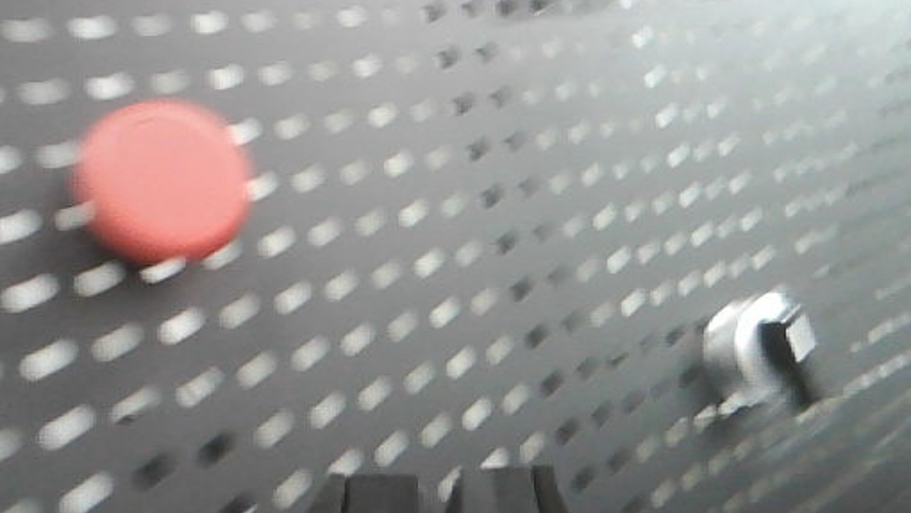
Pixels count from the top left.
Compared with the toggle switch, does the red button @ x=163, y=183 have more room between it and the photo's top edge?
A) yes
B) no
B) no
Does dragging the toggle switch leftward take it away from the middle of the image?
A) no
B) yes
A) no
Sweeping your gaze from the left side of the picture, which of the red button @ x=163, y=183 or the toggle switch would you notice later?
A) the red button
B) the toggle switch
B) the toggle switch
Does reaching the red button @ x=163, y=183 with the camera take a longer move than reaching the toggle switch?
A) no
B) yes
A) no
